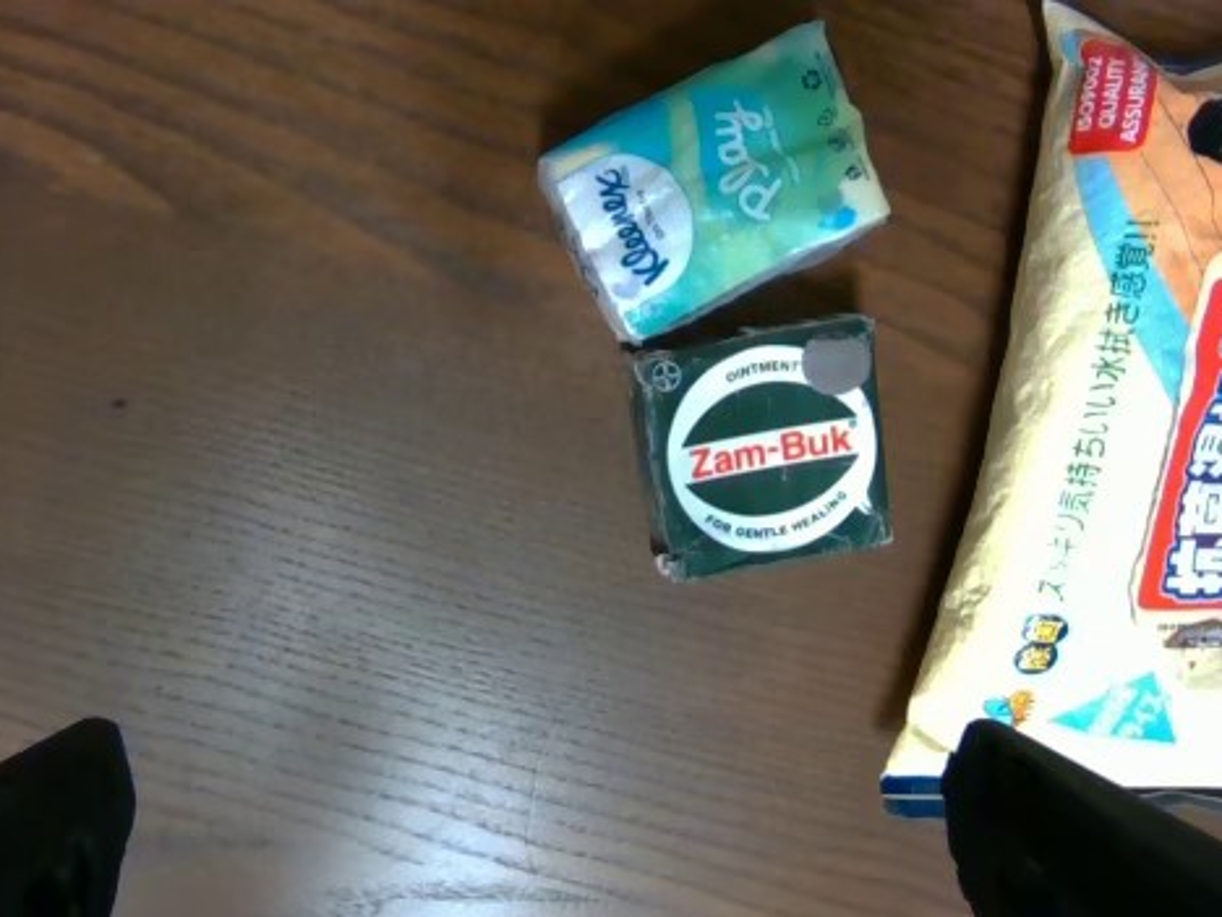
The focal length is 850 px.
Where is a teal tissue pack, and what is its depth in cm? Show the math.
Position in the image: (714, 186)
Opposite edges: (575, 252), (859, 119)
Apparent size = √((859 − 575)² + (252 − 119)²) = 314 px
True size ≈ 7.6 cm
Depth = focal length × true size / apparent size = 850 × 7.6 / 314 = 20.6 cm
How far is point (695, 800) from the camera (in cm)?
27.1
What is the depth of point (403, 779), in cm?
26.6
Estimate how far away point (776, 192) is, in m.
0.204
